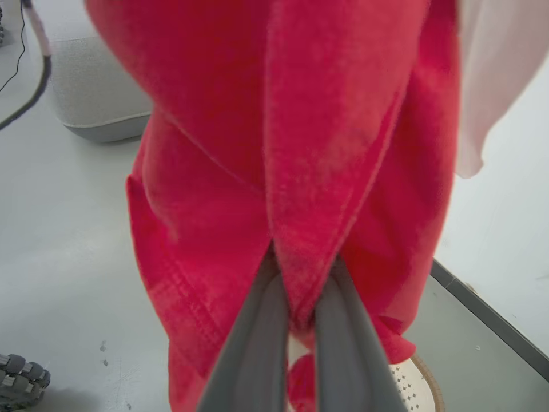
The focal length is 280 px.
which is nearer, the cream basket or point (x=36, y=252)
The cream basket.
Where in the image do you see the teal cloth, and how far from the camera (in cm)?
I don't see a teal cloth.
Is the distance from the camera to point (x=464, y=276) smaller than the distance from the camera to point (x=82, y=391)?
No.
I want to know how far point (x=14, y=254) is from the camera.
53.5 cm.
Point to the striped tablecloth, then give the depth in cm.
I don't see the striped tablecloth anywhere in the frame.
